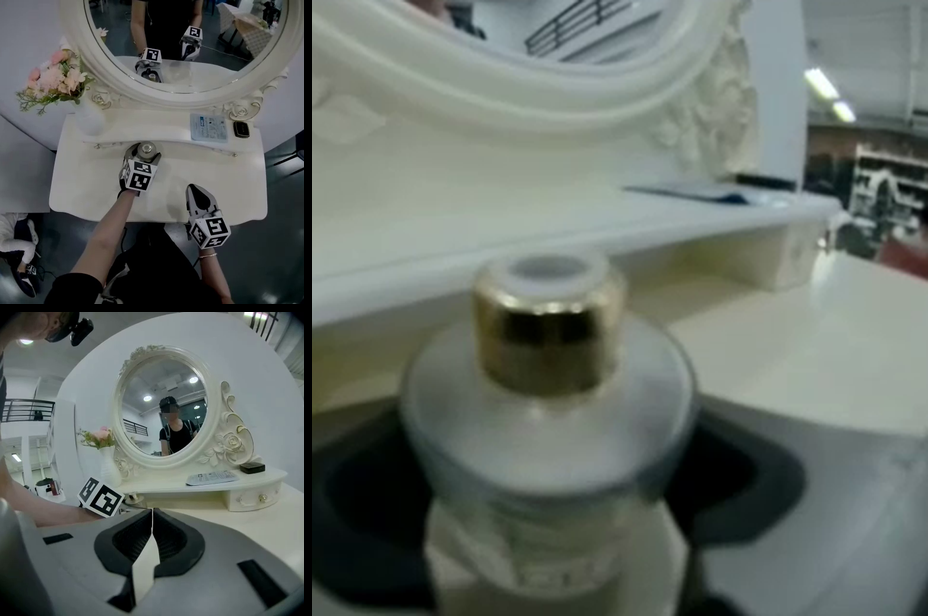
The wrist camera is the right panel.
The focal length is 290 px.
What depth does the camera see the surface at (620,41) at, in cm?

245.8 centimetres

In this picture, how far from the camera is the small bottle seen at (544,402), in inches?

3.2 inches

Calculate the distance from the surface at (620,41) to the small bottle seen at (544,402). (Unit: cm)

378.0 centimetres

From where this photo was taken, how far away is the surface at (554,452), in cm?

7.7 centimetres

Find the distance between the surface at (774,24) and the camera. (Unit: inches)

17.3 inches

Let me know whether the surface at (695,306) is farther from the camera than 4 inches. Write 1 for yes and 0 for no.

1

